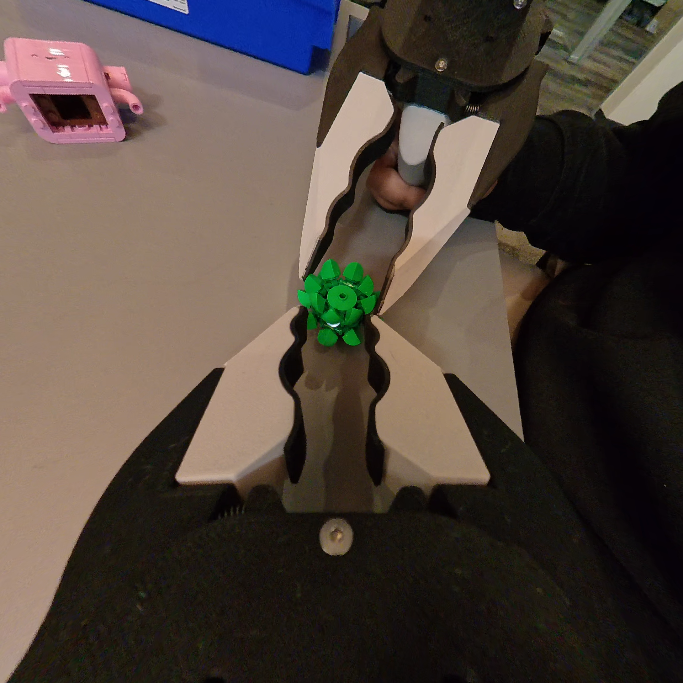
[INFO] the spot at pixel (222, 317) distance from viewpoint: 0.17 m.
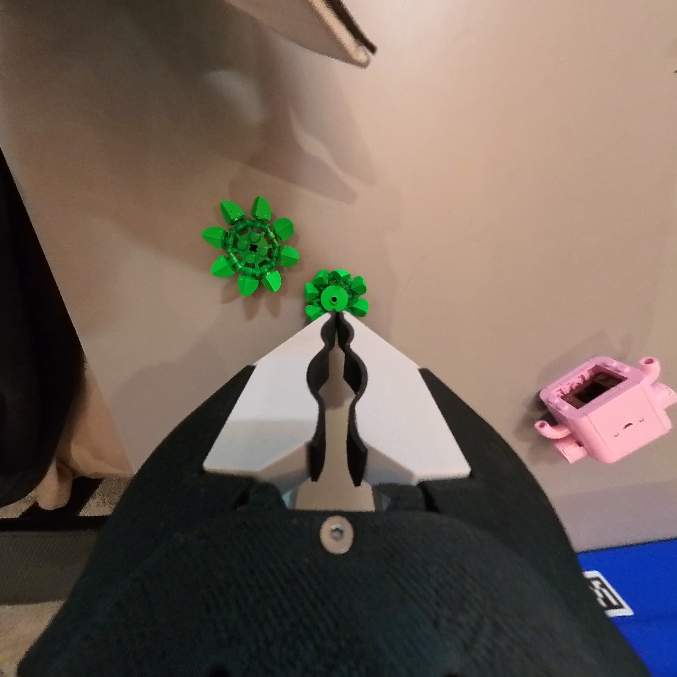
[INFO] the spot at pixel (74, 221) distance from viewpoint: 0.16 m.
